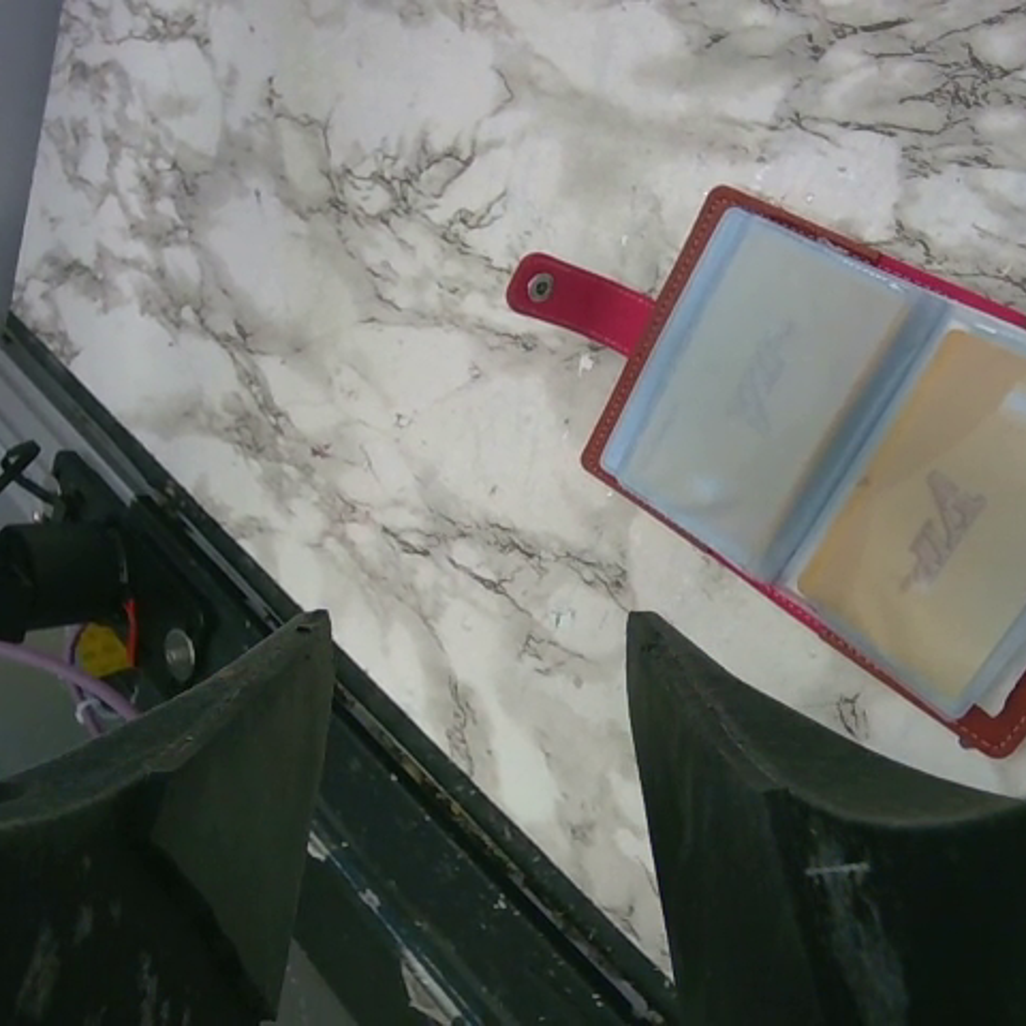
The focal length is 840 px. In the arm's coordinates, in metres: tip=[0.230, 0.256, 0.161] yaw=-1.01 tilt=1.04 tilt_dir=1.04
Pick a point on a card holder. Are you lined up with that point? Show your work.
Card holder: pixel (926, 469)
Spot straight below the gripper: (774, 576)
Error right in the image ≈ 0.045 m
Error up in the image ≈ 0.030 m
Image right, in the arm's axes = (cos(yaw), sin(yaw)) = (cos(-1.01), sin(-1.01)) = (0.532, -0.847)
Image up, in the arm's axes = (-sin(yaw), cos(yaw)) = (0.847, 0.532)
Move = error right · image right + error up · image up = 0.045 · (0.532, -0.847) + 0.030 · (0.847, 0.532) = (0.049, -0.022) m
Target = tip + move = (0.230, 0.256) + (0.049, -0.022) = (0.279, 0.234) m
Length of the move = √(0.049² + (-0.022)²) = 0.054 m
Lined up (within 0.02 m)? 0.054 ≥ 0.02, so no
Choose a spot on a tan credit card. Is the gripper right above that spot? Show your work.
Tan credit card: pixel (1003, 449)
Spot straight below the gripper: (774, 576)
Error right in the image ≈ 0.064 m
Error up in the image ≈ 0.034 m
Image right, in the arm's axes = (cos(yaw), sin(yaw)) = (cos(-1.01), sin(-1.01)) = (0.532, -0.847)
Image up, in the arm's axes = (-sin(yaw), cos(yaw)) = (0.847, 0.532)
Move = error right · image right + error up · image up = 0.064 · (0.532, -0.847) + 0.034 · (0.847, 0.532) = (0.063, -0.036) m
Target = tip + move = (0.230, 0.256) + (0.063, -0.036) = (0.293, 0.220) m
Length of the move = √(0.063² + (-0.036)²) = 0.073 m
Lined up (within 0.02 m)? 0.073 ≥ 0.02, so no
